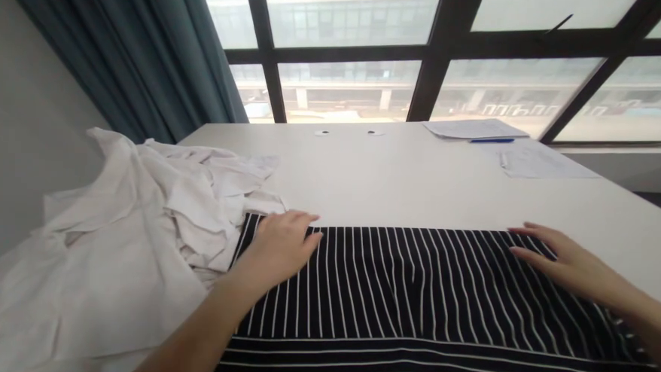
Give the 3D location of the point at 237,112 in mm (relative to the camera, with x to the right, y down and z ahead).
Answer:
(-477, -484, 1246)

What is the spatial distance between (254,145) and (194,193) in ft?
1.619

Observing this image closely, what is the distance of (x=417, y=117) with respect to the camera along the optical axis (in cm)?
140.7

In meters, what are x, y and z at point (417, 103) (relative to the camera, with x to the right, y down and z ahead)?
(0.460, -0.568, 1.348)

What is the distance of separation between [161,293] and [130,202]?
252 millimetres

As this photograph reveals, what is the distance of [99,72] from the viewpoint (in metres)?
1.037

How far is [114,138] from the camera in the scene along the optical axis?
1.557 feet

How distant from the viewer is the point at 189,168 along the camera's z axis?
18.58 inches

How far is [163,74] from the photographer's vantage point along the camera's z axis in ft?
3.602

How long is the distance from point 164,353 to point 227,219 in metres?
0.239

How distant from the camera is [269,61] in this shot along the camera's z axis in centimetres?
123.7

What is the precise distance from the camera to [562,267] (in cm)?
27.0

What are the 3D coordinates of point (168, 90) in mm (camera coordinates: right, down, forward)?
(-749, -576, 1136)

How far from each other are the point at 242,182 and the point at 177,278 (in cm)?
27.6

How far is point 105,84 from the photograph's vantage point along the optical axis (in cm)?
105.8

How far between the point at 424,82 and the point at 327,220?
4.027ft

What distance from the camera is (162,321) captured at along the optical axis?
0.822ft
